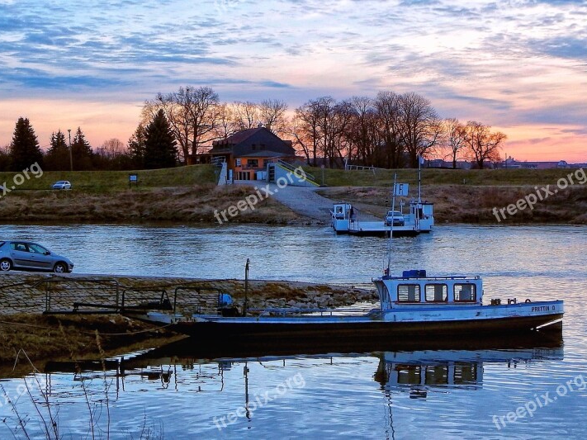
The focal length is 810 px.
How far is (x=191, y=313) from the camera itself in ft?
102

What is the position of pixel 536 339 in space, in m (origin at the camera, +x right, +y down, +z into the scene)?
(9.49, 4.68, 31.90)

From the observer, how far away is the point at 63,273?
39.0 meters

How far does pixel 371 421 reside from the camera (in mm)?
21128

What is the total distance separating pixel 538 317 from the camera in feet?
106

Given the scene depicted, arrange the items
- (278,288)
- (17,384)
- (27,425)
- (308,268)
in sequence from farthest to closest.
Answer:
(308,268) > (278,288) > (17,384) > (27,425)

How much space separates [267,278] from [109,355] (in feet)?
56.5

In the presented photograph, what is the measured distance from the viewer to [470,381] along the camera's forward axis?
25.6 metres

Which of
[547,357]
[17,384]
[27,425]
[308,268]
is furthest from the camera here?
[308,268]

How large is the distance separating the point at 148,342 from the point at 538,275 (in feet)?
90.0

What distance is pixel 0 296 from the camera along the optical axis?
107 ft

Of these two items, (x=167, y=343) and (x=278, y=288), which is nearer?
(x=167, y=343)

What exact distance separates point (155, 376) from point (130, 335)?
16.5ft

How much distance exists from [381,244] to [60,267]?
33.1m

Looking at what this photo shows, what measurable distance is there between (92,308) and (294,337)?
836 cm

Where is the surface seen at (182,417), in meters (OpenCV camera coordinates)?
(-2.90, 5.14, 21.10)

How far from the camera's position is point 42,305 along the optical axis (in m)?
32.5

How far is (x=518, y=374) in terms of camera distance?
2654cm

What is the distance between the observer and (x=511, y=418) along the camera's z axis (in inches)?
847

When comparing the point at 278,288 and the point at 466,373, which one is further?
the point at 278,288

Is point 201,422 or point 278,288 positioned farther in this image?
point 278,288

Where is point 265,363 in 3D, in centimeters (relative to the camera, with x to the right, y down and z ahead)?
(-95, 487, 2750)

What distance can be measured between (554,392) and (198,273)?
26370mm
